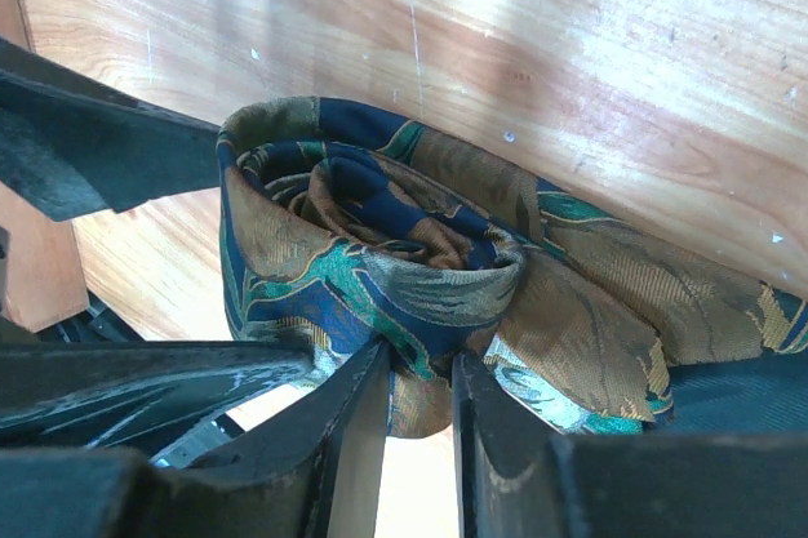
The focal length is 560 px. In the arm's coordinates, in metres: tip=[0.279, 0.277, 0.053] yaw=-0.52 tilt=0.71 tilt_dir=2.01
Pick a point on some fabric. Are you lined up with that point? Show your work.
Fabric: at (399, 239)
Where the gripper would land if it went straight down: (418, 354)
Offset right in the image ≈ -0.007 m
Offset up in the image ≈ 0.031 m
Image right, in the arm's axes = (cos(yaw), sin(yaw)) = (cos(-0.52), sin(-0.52)) = (0.868, -0.497)
Image up, in the arm's axes = (-sin(yaw), cos(yaw)) = (0.497, 0.868)
Move = offset right × image right + offset up × image up = -0.007 × (0.868, -0.497) + 0.031 × (0.497, 0.868) = (0.009, 0.030) m
New position = tip + move = (0.279, 0.277) + (0.009, 0.030) = (0.288, 0.307) m
Distance to move = √(0.009² + 0.030²) = 0.031 m
Lined up (within 0.02 m)? 0.031 ≥ 0.02, so no
